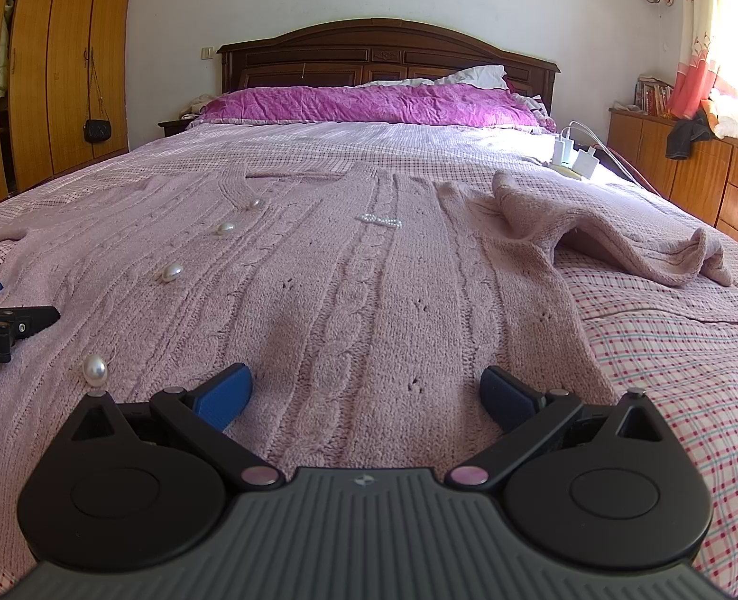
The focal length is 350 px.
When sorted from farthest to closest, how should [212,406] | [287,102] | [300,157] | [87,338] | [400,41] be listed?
[400,41]
[287,102]
[300,157]
[87,338]
[212,406]

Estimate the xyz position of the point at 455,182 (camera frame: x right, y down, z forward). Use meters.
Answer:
(0.093, -0.125, 0.358)

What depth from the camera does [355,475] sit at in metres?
0.059

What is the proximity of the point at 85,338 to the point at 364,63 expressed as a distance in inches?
86.20

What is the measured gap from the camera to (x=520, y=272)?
20.1cm

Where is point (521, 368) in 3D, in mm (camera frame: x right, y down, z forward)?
(63, 29, 135)

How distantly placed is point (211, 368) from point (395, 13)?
2.341 meters

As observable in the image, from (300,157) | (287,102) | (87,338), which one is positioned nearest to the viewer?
(87,338)

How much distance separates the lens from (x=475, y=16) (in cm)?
159.4

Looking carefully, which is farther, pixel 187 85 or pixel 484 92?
pixel 187 85

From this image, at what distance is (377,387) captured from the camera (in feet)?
0.407

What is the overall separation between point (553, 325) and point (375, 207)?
0.624 ft

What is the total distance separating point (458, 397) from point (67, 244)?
0.331 m

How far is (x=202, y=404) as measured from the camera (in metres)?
0.083

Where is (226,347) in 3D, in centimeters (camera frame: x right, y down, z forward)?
(-5.8, 2.0, 13.7)

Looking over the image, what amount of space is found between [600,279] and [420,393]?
16.4 centimetres

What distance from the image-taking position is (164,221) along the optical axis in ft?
0.887

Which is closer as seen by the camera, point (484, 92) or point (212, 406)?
point (212, 406)

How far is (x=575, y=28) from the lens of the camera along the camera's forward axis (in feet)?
4.936

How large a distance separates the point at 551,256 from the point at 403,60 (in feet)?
6.925

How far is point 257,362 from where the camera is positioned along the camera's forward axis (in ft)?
0.434

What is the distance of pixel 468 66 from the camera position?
1.747 metres

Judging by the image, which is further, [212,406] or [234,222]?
[234,222]
